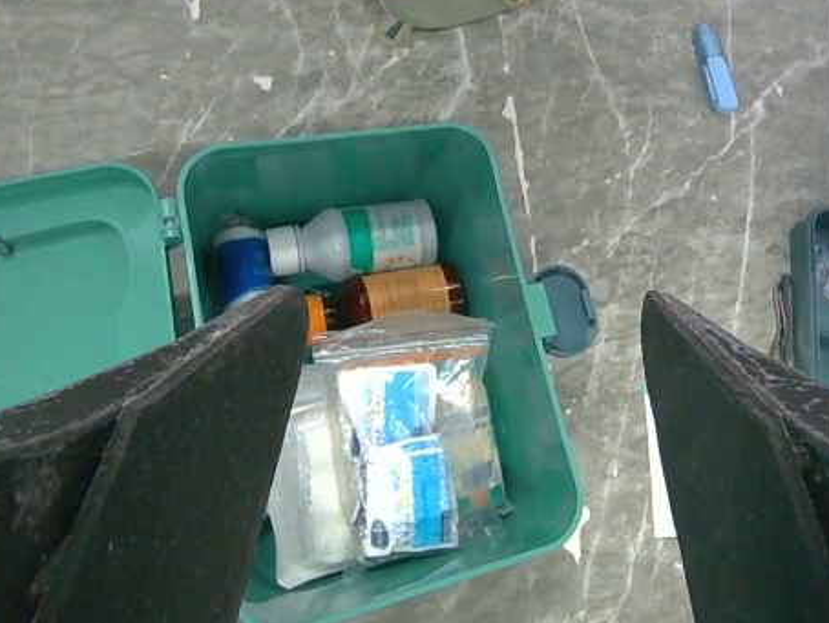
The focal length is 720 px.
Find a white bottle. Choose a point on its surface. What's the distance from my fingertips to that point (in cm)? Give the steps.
Where the fingertips would meet: at (505, 309), depth ≈ 14.9 cm
White bottle: at (346, 242), depth ≈ 42.2 cm
Forward = object depth - fingertip depth = 42.2 - 14.9 = 27.3 cm
Right of the fingertips ≈ -9.2 cm
Down from the fingertips ≈ -0.5 cm
Total distance = √(forward² + right² + down²) = √(27.3² + (-9.2)² + (-0.5)²) = 28.8 cm
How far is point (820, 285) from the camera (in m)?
0.57
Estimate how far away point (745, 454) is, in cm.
8.8
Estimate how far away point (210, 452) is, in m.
0.10
